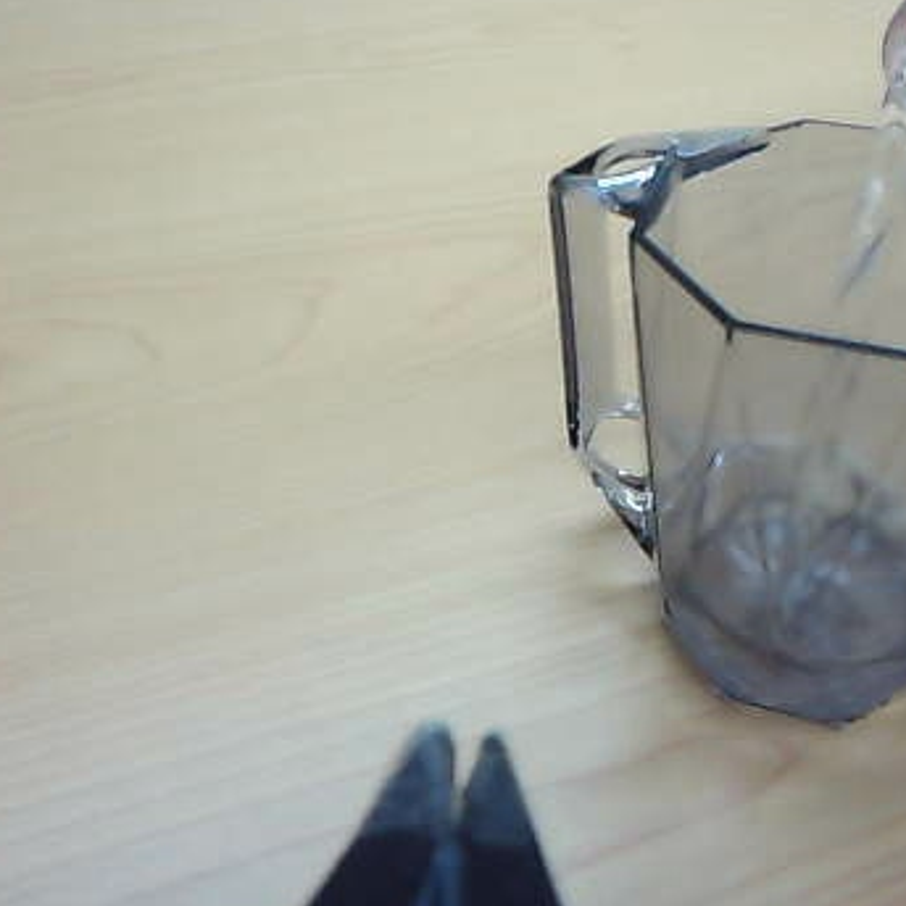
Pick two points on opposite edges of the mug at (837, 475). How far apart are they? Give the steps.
Real size ≈ 12.1 cm
Endpoints: (811, 121), (855, 714)
Apparent size = √((855 − 811)² + (714 − 121)²) = 595 px
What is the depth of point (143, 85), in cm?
50.5
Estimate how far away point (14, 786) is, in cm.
23.7
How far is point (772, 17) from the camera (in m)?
0.568
